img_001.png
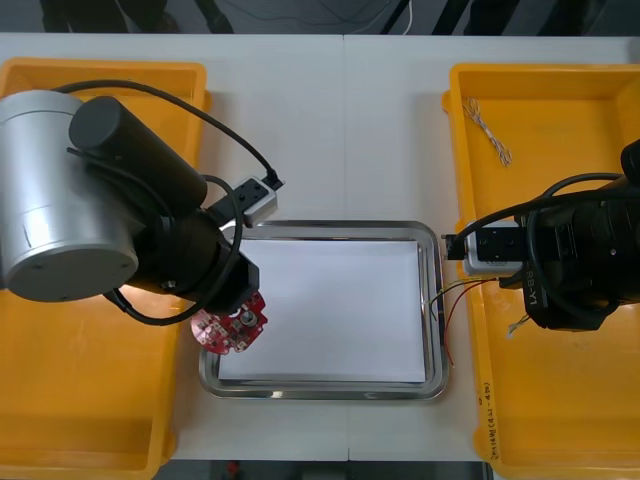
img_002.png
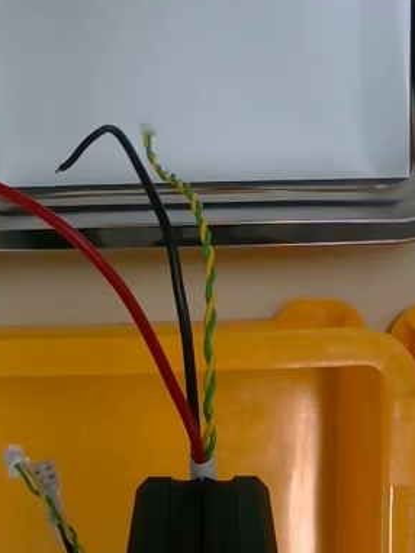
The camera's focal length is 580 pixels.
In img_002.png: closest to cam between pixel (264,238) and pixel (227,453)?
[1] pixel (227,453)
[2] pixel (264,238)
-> [2] pixel (264,238)
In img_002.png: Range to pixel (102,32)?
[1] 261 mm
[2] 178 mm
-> [1] 261 mm
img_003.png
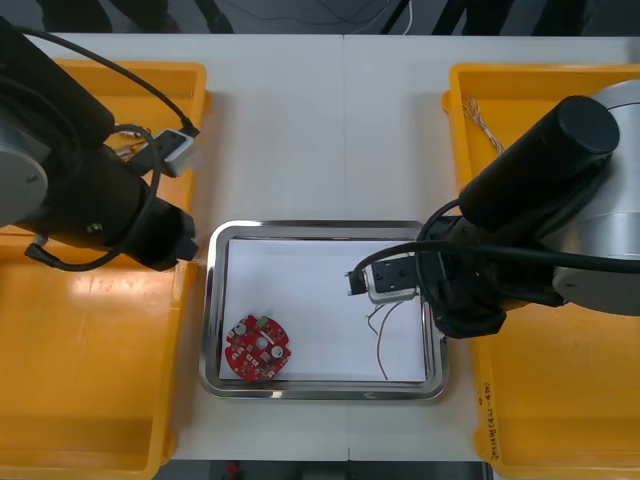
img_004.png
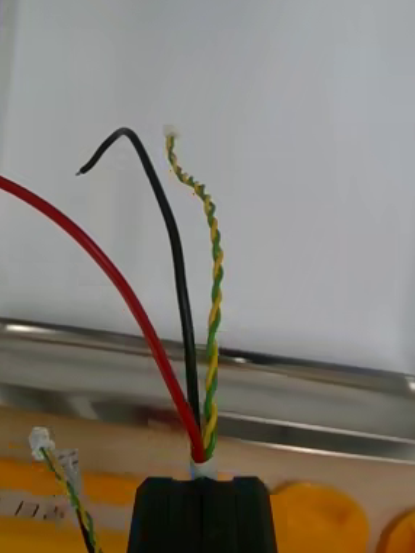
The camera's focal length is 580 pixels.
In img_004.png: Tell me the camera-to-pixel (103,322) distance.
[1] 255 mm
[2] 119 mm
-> [1] 255 mm
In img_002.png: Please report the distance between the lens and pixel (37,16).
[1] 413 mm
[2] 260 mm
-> [2] 260 mm
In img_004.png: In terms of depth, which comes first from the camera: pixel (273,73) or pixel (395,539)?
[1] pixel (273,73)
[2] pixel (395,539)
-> [1] pixel (273,73)
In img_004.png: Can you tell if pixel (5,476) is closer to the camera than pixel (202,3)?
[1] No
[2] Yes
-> [1] No
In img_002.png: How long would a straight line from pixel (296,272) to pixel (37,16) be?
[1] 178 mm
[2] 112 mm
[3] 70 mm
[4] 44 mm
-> [1] 178 mm
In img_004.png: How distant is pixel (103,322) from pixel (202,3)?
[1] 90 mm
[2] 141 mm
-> [2] 141 mm
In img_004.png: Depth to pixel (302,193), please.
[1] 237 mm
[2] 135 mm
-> [1] 237 mm
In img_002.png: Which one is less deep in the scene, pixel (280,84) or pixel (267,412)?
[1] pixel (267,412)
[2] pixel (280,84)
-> [2] pixel (280,84)
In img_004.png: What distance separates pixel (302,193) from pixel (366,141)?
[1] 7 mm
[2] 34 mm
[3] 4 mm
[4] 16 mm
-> [2] 34 mm
